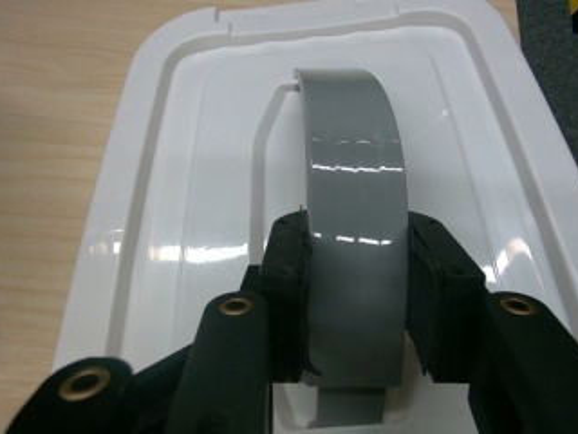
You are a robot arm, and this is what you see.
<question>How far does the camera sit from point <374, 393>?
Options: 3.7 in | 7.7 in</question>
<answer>3.7 in</answer>
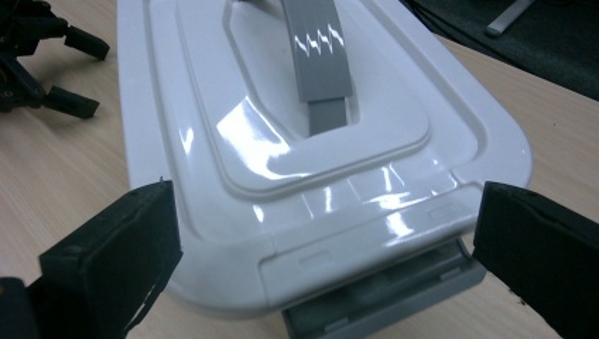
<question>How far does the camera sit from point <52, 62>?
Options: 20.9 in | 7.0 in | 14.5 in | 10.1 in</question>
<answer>14.5 in</answer>
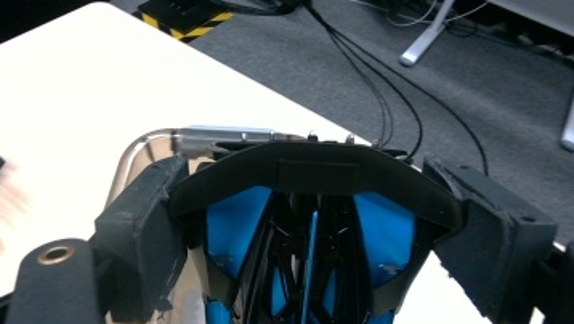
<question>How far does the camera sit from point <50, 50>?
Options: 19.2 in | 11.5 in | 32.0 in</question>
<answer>19.2 in</answer>
